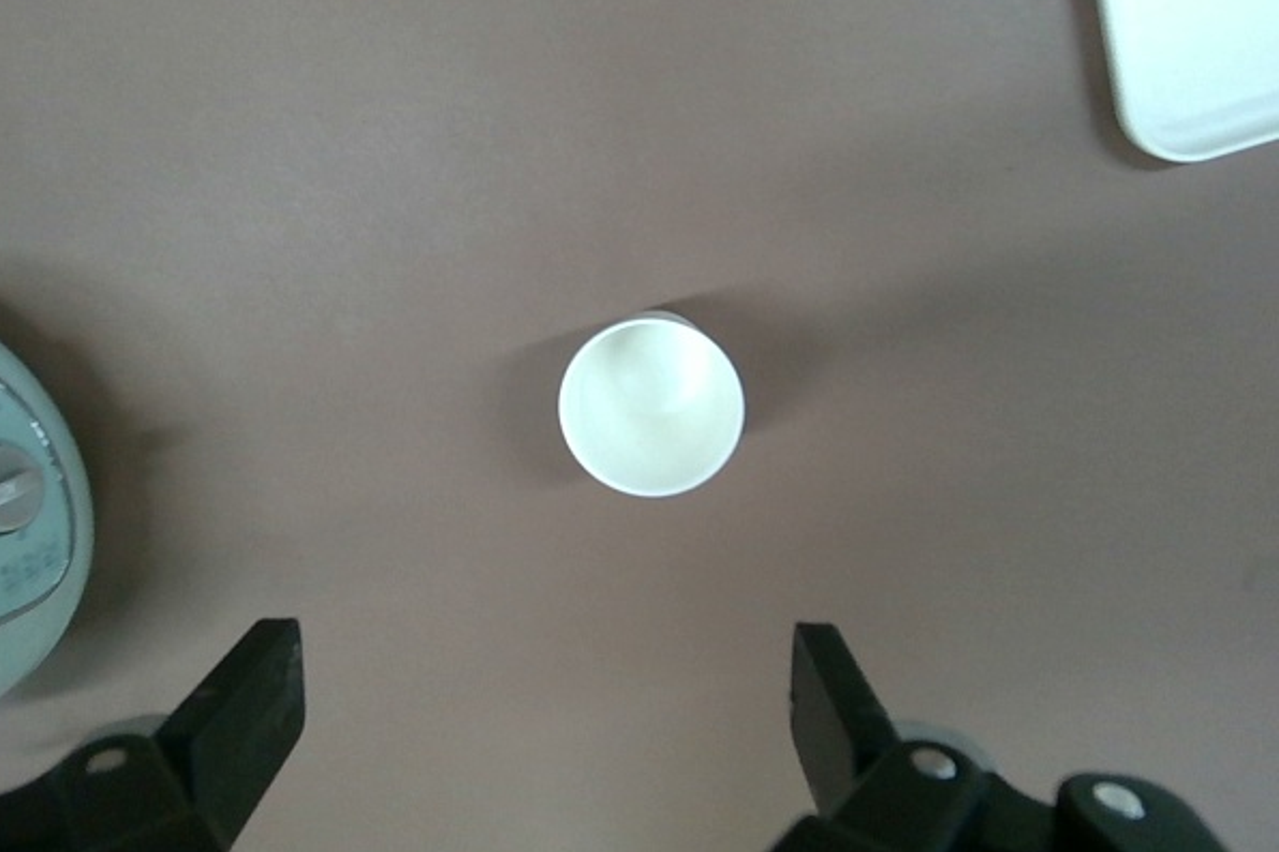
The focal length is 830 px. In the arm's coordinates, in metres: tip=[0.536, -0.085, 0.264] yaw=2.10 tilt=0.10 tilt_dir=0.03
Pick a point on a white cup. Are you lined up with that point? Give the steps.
White cup: at (619, 406)
Going straight down, the gripper lands at: (601, 393)
Error right in the picture ~ 0.008 m
Error up in the picture ~ -0.008 m
Picture right, in the arm's axes = (cos(yaw), sin(yaw)) = (cos(2.10), sin(2.10)) = (-0.505, 0.863)
Picture up, in the arm's axes = (-sin(yaw), cos(yaw)) = (-0.863, -0.505)
Move = error right * picture right + error up * picture up = 0.008 * (-0.505, 0.863) + (-0.008) * (-0.863, -0.505) = (0.003, 0.011) m
Target = tip + move = (0.536, -0.085) + (0.003, 0.011) = (0.539, -0.074) m
Distance to move = sqrt(0.003**2 + 0.011**2) = 0.011 m
Lined up (within 0.02 m)? 0.011 < 0.02, so yes
